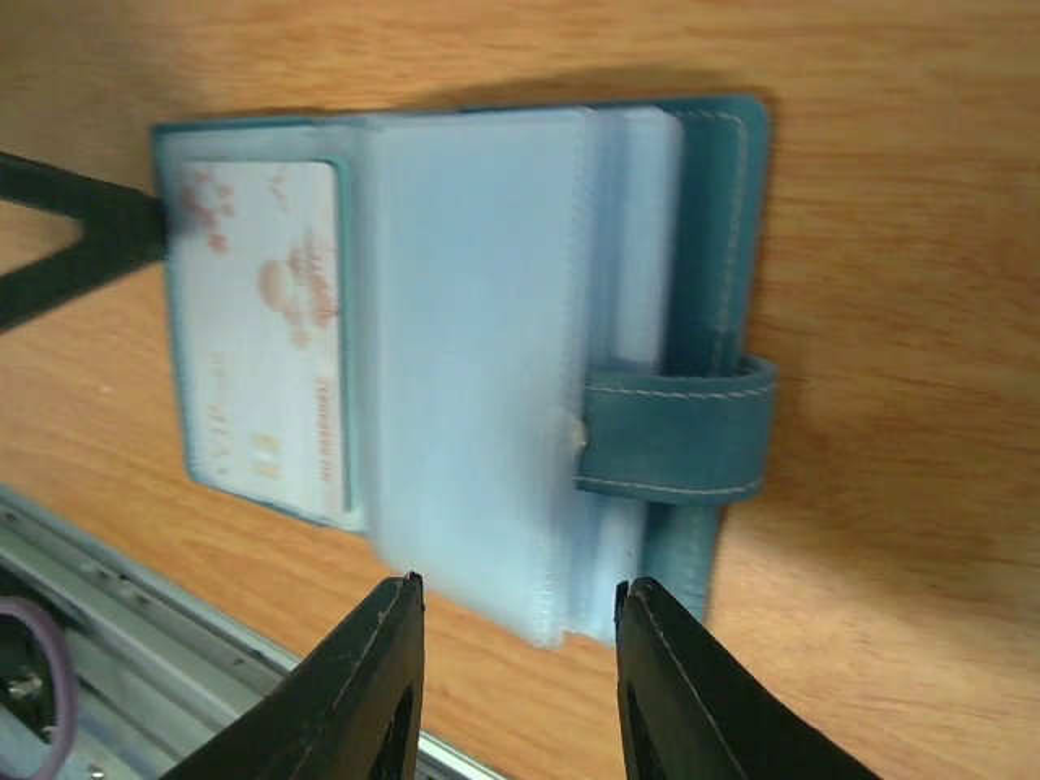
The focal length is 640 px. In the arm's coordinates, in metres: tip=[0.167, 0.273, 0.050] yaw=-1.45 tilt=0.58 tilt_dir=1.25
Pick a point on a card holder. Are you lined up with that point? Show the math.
Card holder: pixel (554, 407)
Going straight down, the gripper lands at: (581, 554)
Offset right in the picture ~ -0.004 m
Offset up in the picture ~ 0.028 m
Picture right, in the arm's axes = (cos(yaw), sin(yaw)) = (cos(-1.45), sin(-1.45)) = (0.121, -0.993)
Picture up, in the arm's axes = (-sin(yaw), cos(yaw)) = (0.993, 0.121)
Move = offset right * picture right + offset up * picture up = -0.004 * (0.121, -0.993) + 0.028 * (0.993, 0.121) = (0.027, 0.007) m
New position = tip + move = (0.167, 0.273) + (0.027, 0.007) = (0.194, 0.280) m
Distance to move = sqrt(0.027**2 + 0.007**2) = 0.028 m
Lined up (within 0.02 m)? 0.028 >= 0.02, so no
